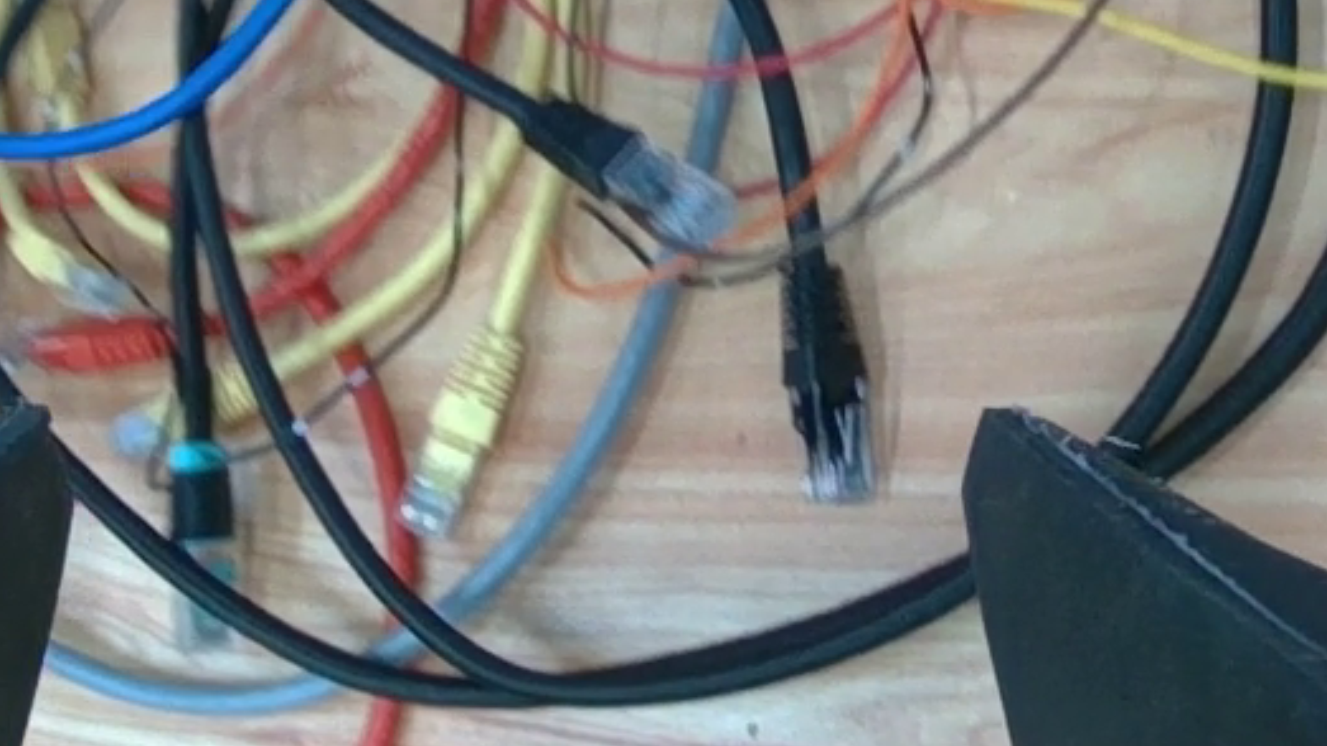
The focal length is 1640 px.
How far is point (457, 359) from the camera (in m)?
0.342
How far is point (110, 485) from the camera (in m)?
0.378
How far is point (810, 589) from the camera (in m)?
0.300
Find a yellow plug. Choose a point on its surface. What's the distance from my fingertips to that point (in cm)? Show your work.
Where the fingertips would meet: pixel (507, 457), depth: about 14.9 cm
Yellow plug: pixel (473, 404), depth: about 32.9 cm
Forward = object depth - fingertip depth = 32.9 - 14.9 = 18.0 cm
Right of the fingertips: about -0.8 cm
Down from the fingertips: about 1.0 cm
Straight-line distance = sqrt(forward^2 + right^2 + down^2) = sqrt(18.0^2 + (-0.8)^2 + 1.0^2) = 18.0 cm
